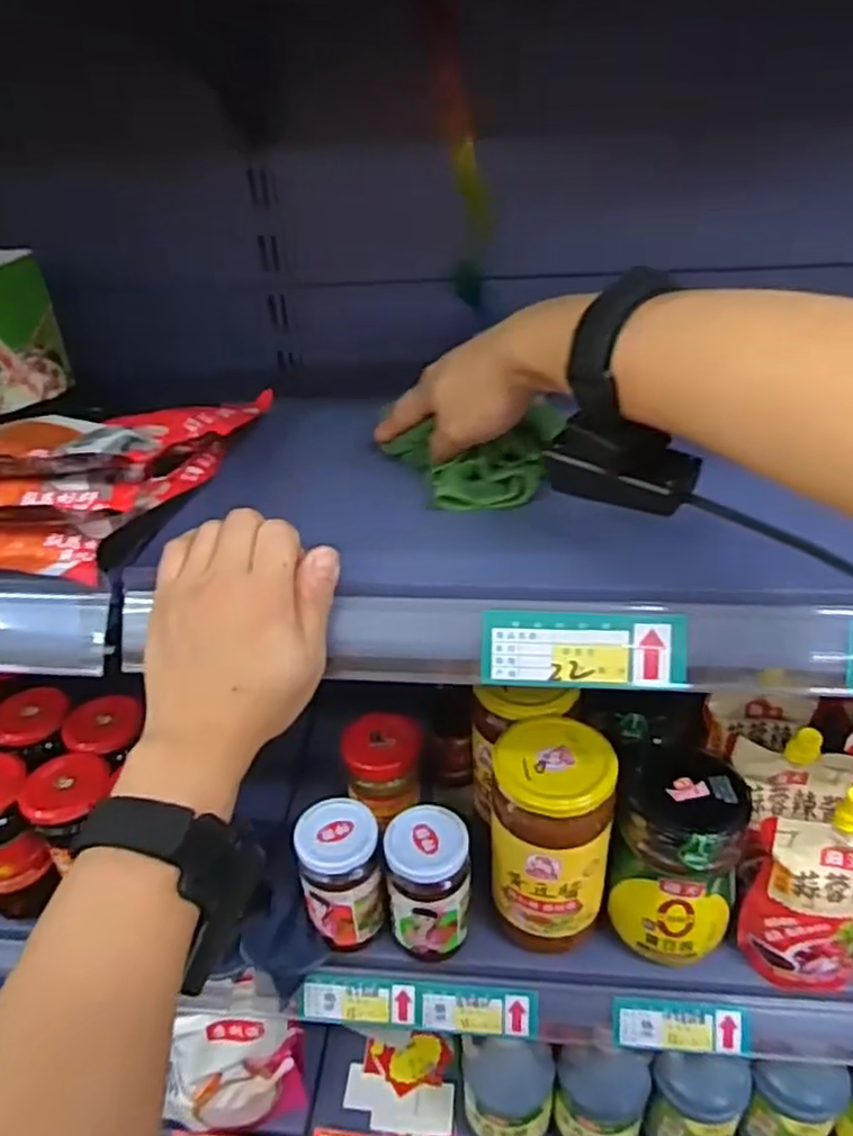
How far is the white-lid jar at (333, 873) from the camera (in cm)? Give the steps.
Endpoints: (332, 798), (345, 950)
Physical size ~ 11.6 cm
Apparent size = sqrt((345 - 332)**2 + (950 - 798)**2) = 153 px
Focal length ~ 760 px
Distance from the camera = focal length * physical size / apparent size = 760 * 11.6 / 153 = 57.6 cm
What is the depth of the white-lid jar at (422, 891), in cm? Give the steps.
Endpoints: (424, 803), (434, 960)
Physical size ~ 11.8 cm
Apparent size = sqrt((434 - 424)**2 + (960 - 803)**2) = 157 px
Distance from the camera = focal length * physical size / apparent size = 760 * 11.8 / 157 = 57.1 cm
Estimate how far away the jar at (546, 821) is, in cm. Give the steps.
Endpoints: (554, 717), (548, 951)
Physical size ~ 17.4 cm
Apparent size = sqrt((554 - 548)**2 + (951 - 717)**2) = 234 px
Distance from the camera = focal length * physical size / apparent size = 760 * 17.4 / 234 = 56.5 cm
